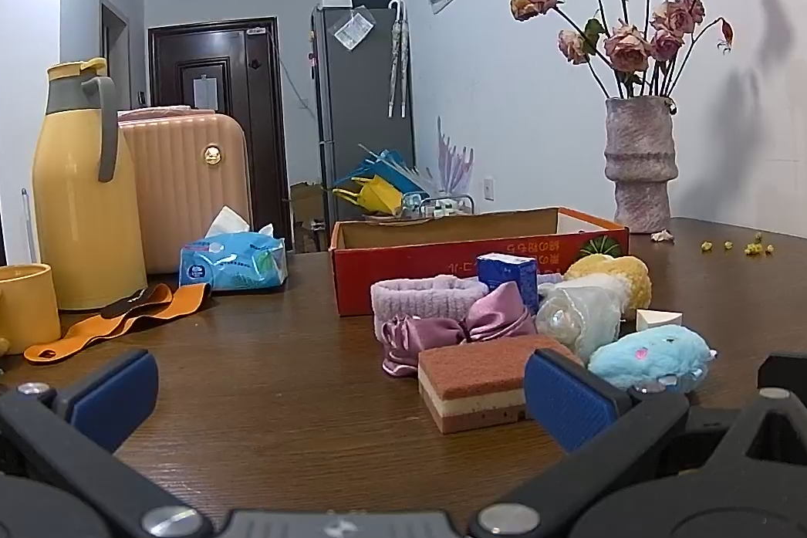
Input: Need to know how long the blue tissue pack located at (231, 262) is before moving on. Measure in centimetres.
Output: 13.5 cm
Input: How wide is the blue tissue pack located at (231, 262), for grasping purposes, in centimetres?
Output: 7.5 cm
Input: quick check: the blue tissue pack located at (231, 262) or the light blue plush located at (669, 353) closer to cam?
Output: the light blue plush
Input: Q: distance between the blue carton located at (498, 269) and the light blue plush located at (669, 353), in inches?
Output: 6.7 in
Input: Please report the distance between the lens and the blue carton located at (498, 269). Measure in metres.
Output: 0.462 m
